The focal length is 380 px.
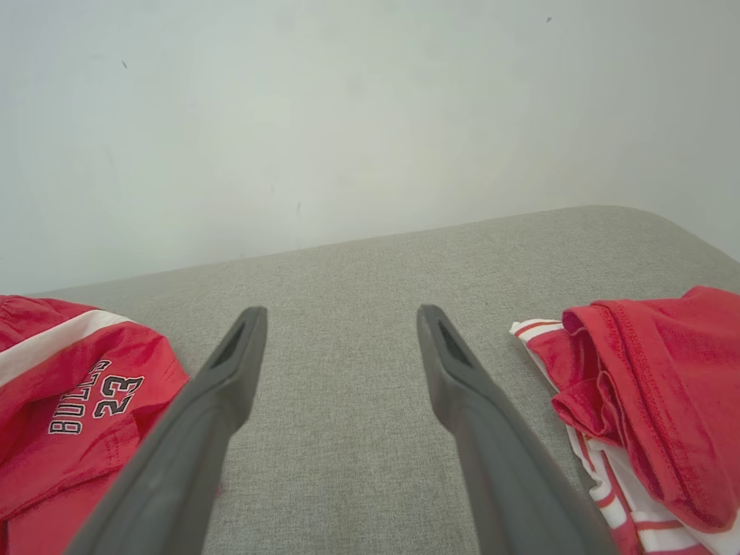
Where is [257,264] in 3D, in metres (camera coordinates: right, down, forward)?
(-0.131, -0.015, 0.435)

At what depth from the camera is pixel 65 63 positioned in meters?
0.47

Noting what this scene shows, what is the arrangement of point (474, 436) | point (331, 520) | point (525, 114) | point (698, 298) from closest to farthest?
point (474, 436) < point (331, 520) < point (698, 298) < point (525, 114)

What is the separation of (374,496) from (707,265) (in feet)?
1.17

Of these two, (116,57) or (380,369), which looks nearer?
(380,369)

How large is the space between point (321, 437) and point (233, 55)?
1.577 feet

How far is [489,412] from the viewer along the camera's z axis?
0.247 ft

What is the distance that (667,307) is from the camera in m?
0.22

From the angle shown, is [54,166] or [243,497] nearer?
[243,497]

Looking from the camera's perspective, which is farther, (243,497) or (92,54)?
(92,54)

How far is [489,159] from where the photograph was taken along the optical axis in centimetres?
55.7

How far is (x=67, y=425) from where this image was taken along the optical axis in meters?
0.24

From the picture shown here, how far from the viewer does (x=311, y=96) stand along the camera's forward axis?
0.51 metres

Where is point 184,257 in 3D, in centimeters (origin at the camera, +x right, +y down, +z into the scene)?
(-31.1, -3.3, 62.3)

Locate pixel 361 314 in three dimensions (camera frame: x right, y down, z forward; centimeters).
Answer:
(-0.7, 3.1, 32.4)

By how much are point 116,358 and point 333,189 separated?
38.0 centimetres

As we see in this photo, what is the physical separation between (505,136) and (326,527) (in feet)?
1.72

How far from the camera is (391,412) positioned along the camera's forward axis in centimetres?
24.0

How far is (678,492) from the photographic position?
164 millimetres

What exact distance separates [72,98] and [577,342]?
661 millimetres

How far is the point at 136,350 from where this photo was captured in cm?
28.3

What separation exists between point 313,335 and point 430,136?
36.3cm

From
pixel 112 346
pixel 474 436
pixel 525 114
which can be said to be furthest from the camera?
pixel 525 114
